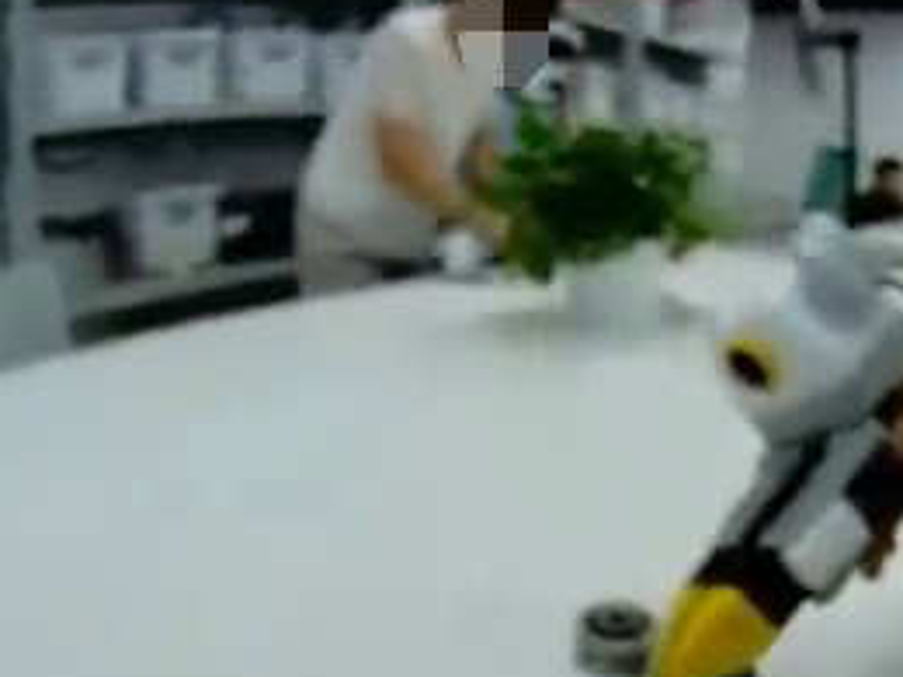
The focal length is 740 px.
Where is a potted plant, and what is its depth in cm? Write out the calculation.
Position in the image: (599, 199)
Edge pixels: (489, 201), (700, 242)
Apparent size = sqrt((700 - 489)^2 + (242 - 201)^2) = 215 px
True size ≈ 29.3 cm
Distance from the camera = focal length * true size / apparent size = 740 * 29.3 / 215 = 100.8 cm
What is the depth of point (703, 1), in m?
3.902
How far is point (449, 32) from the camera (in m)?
1.472
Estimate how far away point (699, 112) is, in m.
4.084
